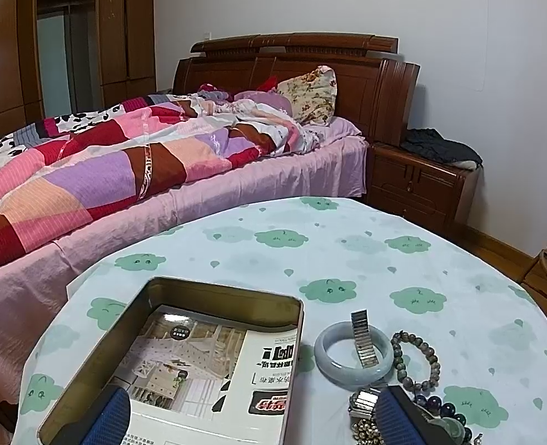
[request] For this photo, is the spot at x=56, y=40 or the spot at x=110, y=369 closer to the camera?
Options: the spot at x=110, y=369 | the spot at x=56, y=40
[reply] the spot at x=110, y=369
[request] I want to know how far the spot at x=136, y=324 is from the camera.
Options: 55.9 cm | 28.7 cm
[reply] 28.7 cm
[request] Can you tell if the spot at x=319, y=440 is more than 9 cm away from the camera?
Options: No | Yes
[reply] Yes
